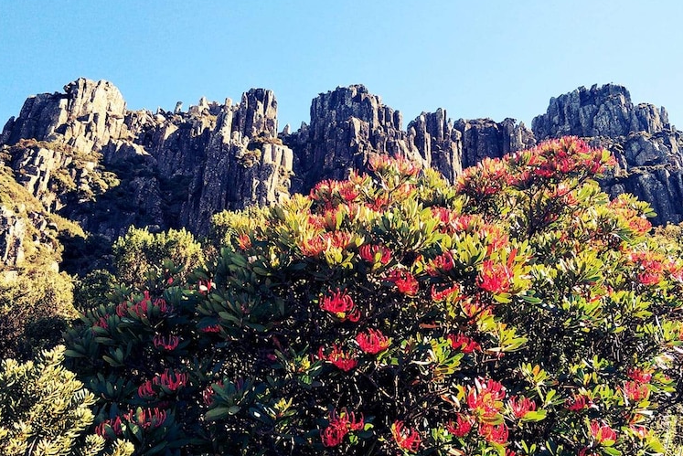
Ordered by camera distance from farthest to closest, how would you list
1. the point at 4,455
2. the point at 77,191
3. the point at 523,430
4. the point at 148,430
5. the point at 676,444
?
the point at 77,191 → the point at 676,444 → the point at 523,430 → the point at 148,430 → the point at 4,455

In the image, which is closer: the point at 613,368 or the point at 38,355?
the point at 38,355

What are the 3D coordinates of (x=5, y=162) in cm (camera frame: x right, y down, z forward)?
(-4527, -885, 5986)

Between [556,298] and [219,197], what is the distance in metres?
61.0

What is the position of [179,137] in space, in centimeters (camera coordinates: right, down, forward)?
(-2851, -1596, 7702)

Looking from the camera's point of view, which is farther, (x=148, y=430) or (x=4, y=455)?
(x=148, y=430)

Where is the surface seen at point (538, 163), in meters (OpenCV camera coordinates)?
(3.73, -1.22, 7.91)

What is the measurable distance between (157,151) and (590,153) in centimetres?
7801

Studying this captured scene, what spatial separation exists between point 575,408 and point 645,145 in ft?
265

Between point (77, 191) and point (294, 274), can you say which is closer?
point (294, 274)

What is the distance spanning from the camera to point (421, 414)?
14.5 ft

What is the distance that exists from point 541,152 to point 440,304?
16.6 ft

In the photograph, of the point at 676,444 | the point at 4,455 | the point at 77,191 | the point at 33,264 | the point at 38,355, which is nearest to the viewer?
the point at 4,455

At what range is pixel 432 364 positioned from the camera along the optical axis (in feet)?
13.7

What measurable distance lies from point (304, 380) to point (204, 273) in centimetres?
294

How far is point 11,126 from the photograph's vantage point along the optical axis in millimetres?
71833

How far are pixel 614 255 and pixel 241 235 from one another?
6.29 m

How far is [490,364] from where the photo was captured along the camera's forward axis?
5495mm

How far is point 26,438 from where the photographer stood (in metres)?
2.63

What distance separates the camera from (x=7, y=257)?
128ft

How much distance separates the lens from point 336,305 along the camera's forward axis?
4288 mm

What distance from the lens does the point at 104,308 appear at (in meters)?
5.98

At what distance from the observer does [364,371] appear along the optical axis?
4.39 meters
